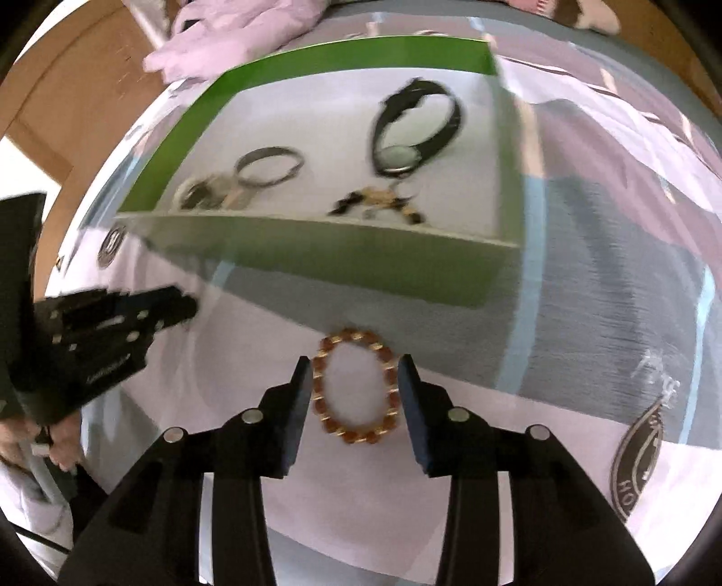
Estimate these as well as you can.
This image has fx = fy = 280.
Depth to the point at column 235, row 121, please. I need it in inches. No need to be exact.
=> approximately 10 inches
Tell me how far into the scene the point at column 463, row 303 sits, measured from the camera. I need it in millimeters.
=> approximately 140 millimeters
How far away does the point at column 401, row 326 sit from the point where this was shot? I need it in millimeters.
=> approximately 151 millimeters
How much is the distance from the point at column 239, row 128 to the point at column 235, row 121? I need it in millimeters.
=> approximately 11 millimeters
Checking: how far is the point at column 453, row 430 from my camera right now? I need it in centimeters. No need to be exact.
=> approximately 7 centimeters
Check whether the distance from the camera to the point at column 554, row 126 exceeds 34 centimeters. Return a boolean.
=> false
